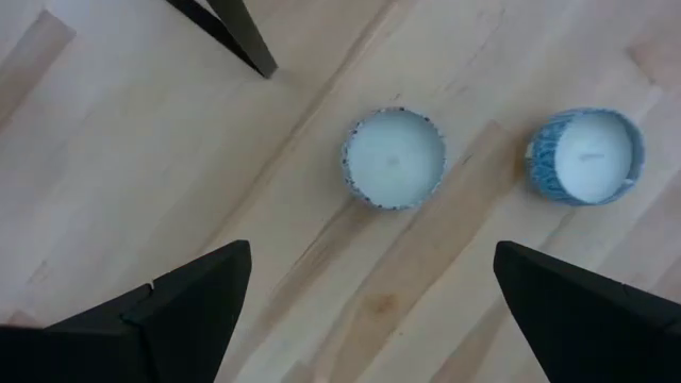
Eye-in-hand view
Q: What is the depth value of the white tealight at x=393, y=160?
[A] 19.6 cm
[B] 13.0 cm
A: A
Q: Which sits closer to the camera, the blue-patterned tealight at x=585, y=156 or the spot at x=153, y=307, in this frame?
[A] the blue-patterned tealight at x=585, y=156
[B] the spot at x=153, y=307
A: B
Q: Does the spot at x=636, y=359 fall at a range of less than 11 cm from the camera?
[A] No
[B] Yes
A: B
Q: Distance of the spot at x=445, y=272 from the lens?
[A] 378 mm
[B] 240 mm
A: B
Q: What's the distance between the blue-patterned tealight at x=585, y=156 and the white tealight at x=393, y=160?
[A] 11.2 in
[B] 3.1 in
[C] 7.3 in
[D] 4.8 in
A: D
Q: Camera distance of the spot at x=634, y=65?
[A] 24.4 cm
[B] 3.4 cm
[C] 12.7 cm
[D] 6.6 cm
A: A
